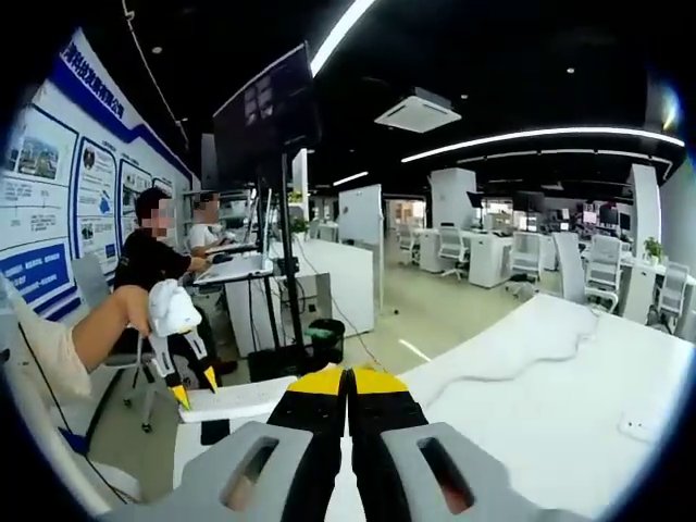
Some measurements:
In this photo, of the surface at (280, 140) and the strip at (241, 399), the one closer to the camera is the strip at (241, 399).
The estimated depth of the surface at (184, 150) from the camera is 3.218 m.
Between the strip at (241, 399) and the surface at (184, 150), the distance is 4.838 m.
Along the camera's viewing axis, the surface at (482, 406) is 0.268 m out.
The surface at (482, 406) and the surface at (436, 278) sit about 3.530 m from each other.
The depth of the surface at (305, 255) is 1.870 m.
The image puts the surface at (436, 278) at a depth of 3.567 m.
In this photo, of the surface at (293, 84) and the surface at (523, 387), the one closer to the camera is the surface at (523, 387).
